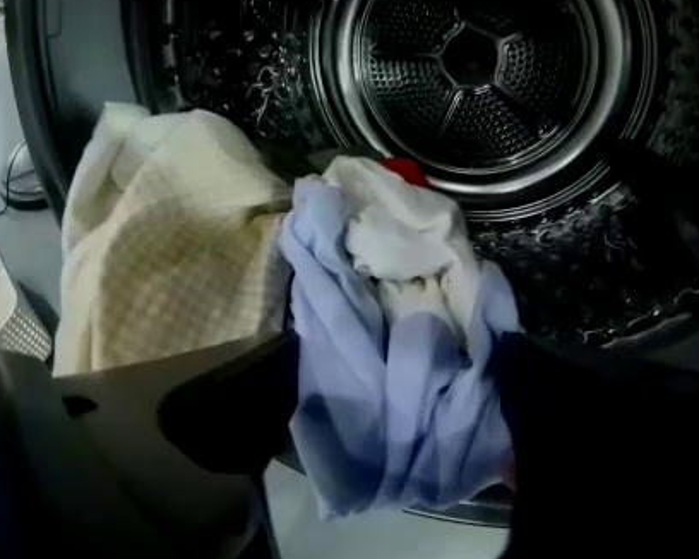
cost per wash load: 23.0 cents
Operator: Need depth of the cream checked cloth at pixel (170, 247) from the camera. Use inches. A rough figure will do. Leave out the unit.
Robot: 4
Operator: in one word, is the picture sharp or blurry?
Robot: blurry
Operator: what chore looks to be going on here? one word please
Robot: laundry
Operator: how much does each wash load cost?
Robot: 23.0 cents
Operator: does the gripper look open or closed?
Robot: it looks open, with the dark jaws spread apart.
